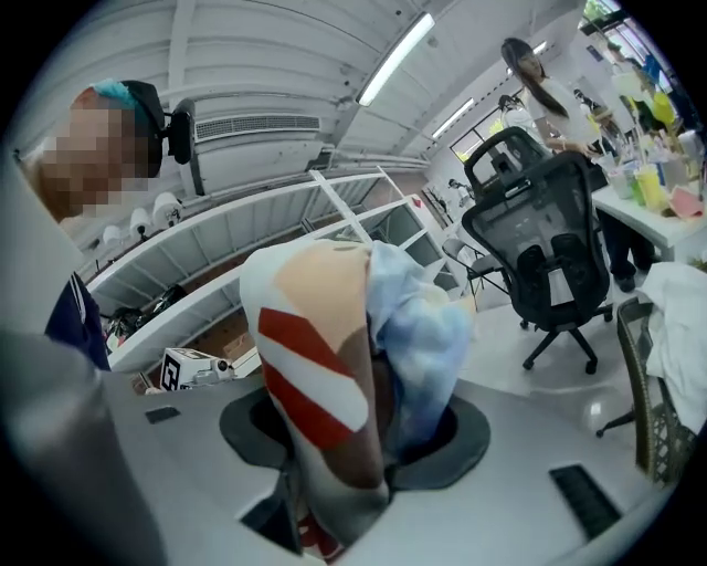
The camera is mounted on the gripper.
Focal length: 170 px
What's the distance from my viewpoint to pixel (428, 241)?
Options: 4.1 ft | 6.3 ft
6.3 ft
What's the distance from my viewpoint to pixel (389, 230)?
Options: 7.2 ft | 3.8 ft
7.2 ft
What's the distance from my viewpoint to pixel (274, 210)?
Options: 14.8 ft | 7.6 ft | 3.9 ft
3.9 ft
